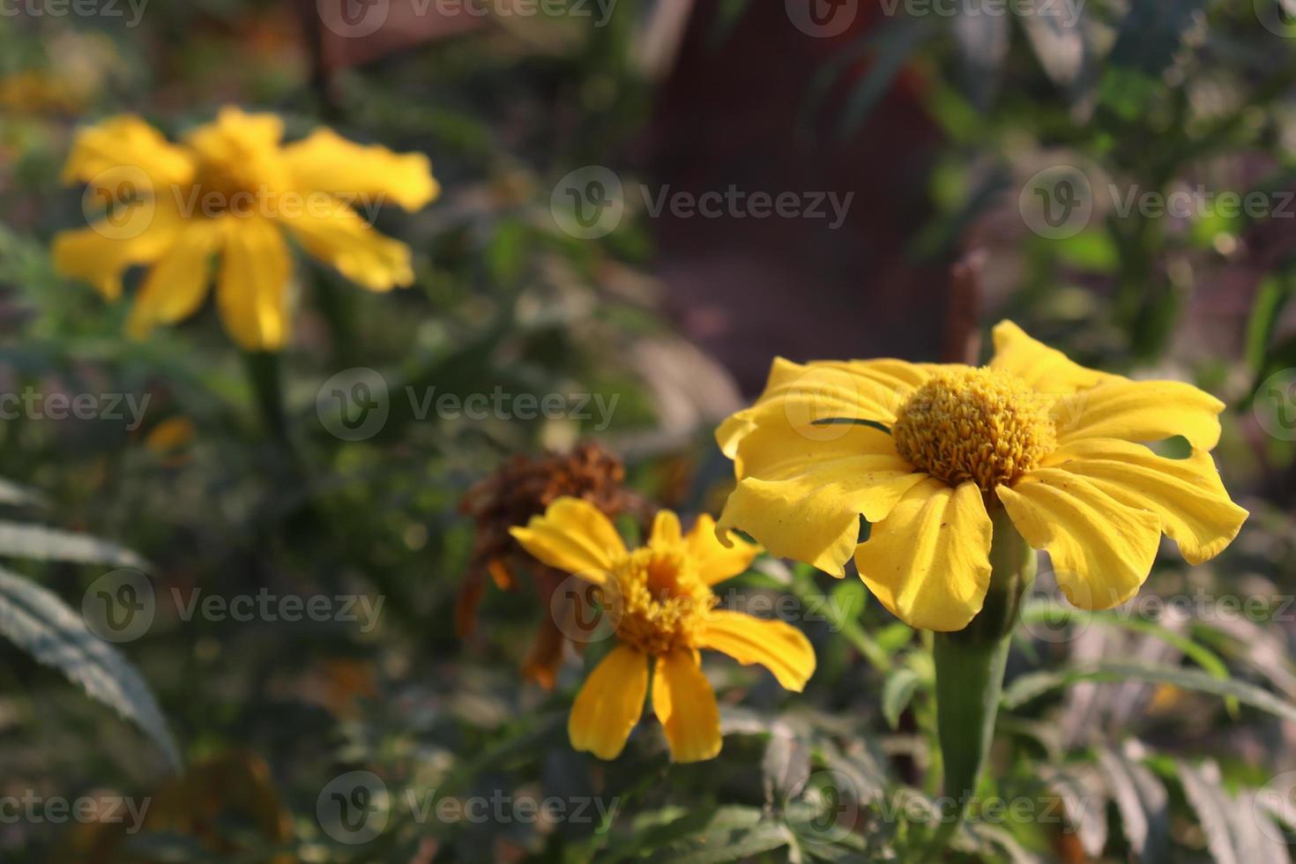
- the dried brown flower head width (real) (m): 0.02
- the flower disc florets near (973, 428) depth (m): 0.18
- length of the yellow marigold flower near (973, 473) (m): 0.05
